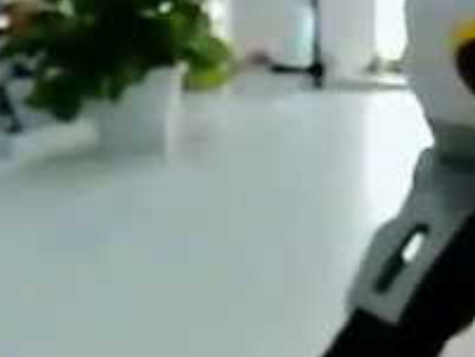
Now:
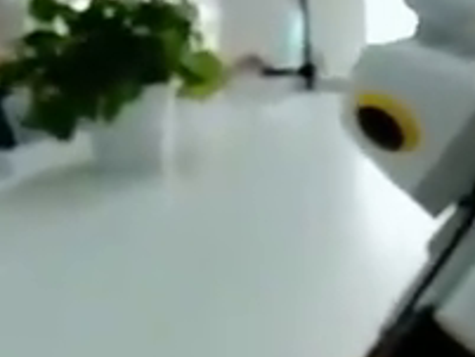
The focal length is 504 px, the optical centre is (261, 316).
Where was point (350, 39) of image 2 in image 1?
[360, 41]
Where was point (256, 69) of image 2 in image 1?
[265, 66]
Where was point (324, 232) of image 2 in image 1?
[329, 215]
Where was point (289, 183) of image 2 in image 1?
[294, 169]
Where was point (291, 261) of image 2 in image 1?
[294, 240]
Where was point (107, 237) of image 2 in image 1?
[105, 214]
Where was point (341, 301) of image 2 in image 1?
[345, 279]
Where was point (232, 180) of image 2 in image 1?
[237, 166]
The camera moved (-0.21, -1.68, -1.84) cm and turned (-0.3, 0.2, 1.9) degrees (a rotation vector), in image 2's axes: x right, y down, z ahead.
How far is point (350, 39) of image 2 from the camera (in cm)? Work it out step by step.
Same point in image 1: (360, 41)
Lens distortion: too large to triangulate
Depth: about 442.0 cm
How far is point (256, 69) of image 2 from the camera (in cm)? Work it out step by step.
Same point in image 1: (265, 66)
Lens distortion: too large to triangulate
Depth: about 191.9 cm
